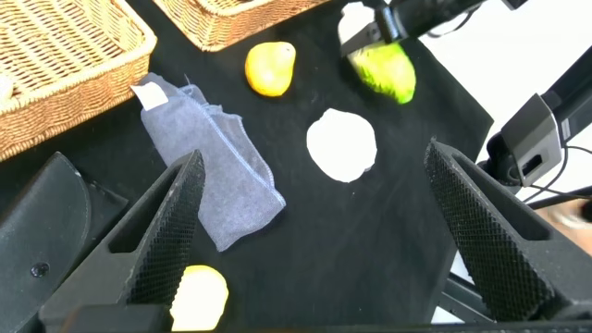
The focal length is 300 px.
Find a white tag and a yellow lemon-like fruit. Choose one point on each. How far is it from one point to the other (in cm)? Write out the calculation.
White tag: at (151, 95), depth ≈ 31.8 cm
Yellow lemon-like fruit: at (272, 55), depth ≈ 39.6 cm
Difference across the image ≈ 14.4 cm
Depth difference = 39.6 − 31.8 = 7.8 cm
Total distance = √(difference across the image² + depth difference²) = √(14.4² + 7.8²) = 16.4 cm
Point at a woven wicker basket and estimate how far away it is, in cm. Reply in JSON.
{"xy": [77, 43], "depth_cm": 32.9}
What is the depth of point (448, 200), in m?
0.107
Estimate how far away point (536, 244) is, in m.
0.074
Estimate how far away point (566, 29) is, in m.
0.605
